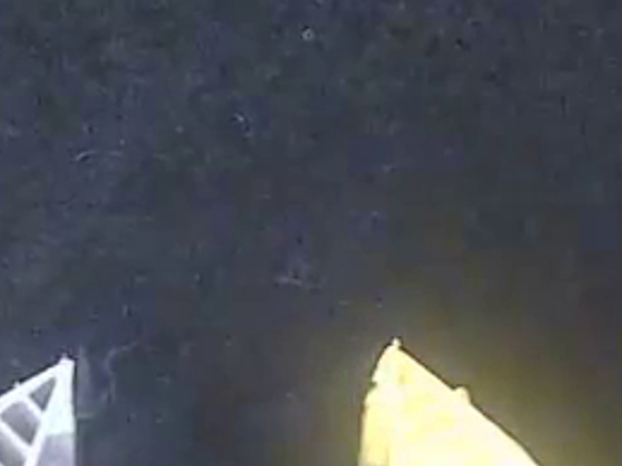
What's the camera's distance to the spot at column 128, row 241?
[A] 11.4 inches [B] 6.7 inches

[B] 6.7 inches

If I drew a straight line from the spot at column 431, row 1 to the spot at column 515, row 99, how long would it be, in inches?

0.9 inches

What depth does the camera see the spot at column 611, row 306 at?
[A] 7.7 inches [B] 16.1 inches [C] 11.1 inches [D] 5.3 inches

[A] 7.7 inches

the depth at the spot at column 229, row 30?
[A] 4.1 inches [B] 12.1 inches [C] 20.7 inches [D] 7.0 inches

[D] 7.0 inches

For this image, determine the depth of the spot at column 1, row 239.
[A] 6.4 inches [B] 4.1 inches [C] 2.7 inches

[A] 6.4 inches

